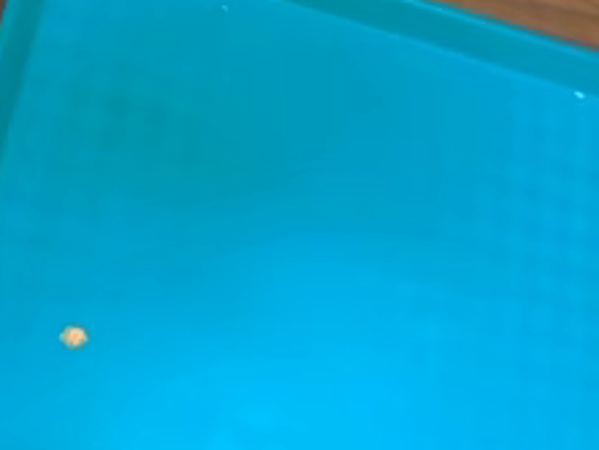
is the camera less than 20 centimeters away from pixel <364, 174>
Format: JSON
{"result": false}
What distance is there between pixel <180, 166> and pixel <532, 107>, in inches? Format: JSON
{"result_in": 7.3}
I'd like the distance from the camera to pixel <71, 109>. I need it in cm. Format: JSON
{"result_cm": 38.2}
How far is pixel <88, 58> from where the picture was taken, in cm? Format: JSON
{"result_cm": 39.2}
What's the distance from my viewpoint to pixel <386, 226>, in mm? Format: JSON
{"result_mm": 406}
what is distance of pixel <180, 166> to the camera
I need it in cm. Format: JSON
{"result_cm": 38.8}
